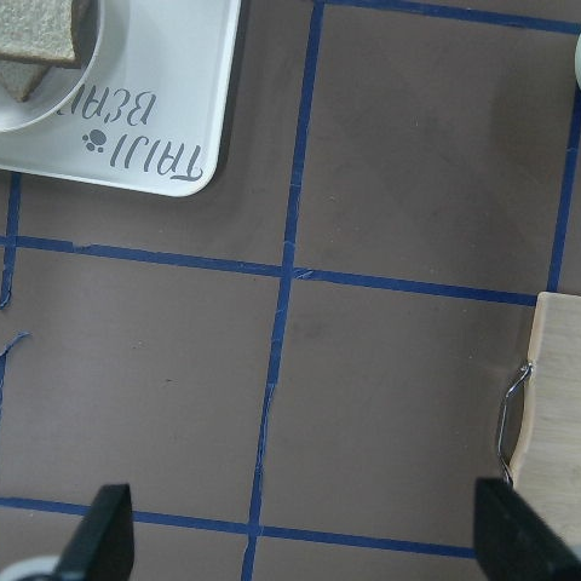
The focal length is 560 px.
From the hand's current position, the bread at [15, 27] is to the left.
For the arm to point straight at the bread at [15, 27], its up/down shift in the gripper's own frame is 232 millimeters up.
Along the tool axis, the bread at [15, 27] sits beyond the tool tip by 307 millimeters.
